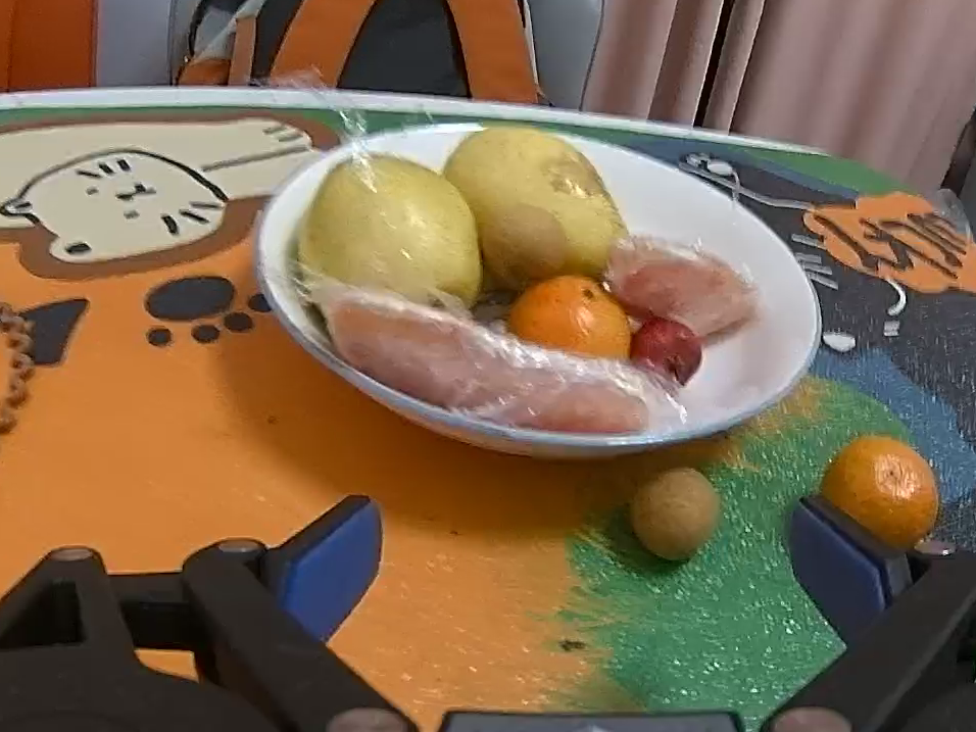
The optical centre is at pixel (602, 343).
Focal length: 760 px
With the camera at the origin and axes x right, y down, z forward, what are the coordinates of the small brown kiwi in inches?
(1.0, 2.1, 8.1)

